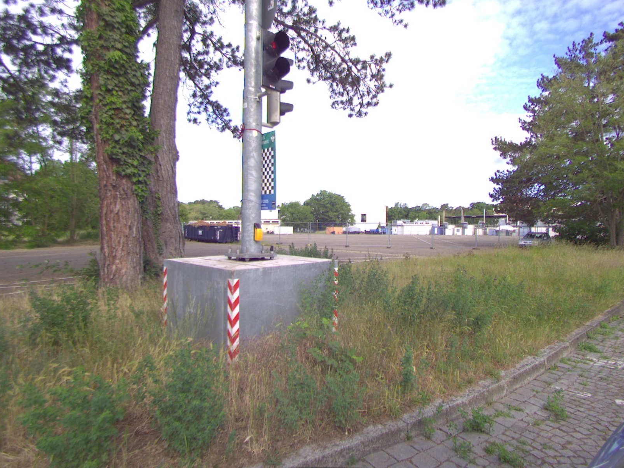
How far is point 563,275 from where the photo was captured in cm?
906

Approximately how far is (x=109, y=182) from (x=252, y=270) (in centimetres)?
380

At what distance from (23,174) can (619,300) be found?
26723 millimetres

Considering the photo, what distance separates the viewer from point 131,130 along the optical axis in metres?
6.00

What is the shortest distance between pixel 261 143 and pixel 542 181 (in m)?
35.7

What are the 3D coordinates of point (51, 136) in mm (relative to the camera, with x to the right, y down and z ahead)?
(-7430, -2682, 11293)

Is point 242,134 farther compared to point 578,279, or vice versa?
point 578,279

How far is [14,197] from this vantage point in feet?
75.1

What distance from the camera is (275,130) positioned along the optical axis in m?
4.29

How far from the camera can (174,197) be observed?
7.82 metres

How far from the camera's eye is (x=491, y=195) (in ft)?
124

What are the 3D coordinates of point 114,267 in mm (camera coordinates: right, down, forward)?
(-3122, 508, 6236)

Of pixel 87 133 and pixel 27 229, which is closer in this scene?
pixel 87 133

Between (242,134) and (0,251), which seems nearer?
(242,134)

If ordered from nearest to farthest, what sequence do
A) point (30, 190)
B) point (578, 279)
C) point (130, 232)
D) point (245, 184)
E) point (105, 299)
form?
1. point (245, 184)
2. point (105, 299)
3. point (130, 232)
4. point (578, 279)
5. point (30, 190)

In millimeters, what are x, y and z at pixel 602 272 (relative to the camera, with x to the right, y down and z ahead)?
(7520, 943, 9772)

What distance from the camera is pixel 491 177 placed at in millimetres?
36136

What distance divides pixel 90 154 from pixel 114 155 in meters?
0.60

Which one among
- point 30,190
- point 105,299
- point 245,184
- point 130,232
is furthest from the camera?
point 30,190

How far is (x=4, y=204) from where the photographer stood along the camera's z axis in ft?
81.4

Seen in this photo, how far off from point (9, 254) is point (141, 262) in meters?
16.0

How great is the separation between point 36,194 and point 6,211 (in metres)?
1.93

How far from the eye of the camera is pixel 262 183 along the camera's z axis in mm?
4421
